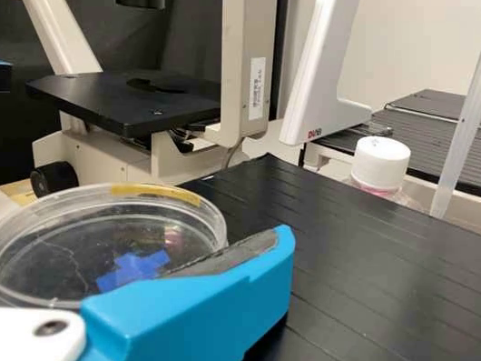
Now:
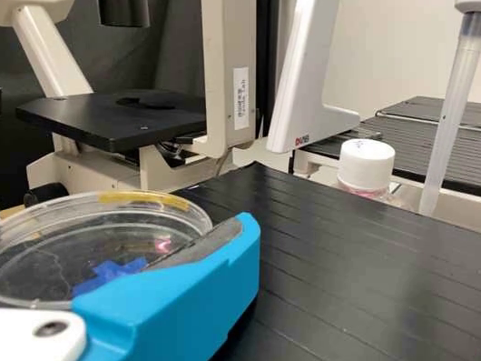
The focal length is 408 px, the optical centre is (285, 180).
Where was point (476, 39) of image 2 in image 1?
out of view
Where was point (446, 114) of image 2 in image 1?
[466, 116]
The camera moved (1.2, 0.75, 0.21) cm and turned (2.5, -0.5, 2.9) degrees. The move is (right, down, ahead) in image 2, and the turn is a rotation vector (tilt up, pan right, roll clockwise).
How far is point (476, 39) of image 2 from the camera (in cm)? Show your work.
Same point in image 1: out of view, so can't triangulate
Estimated depth ≈ 25.0 cm
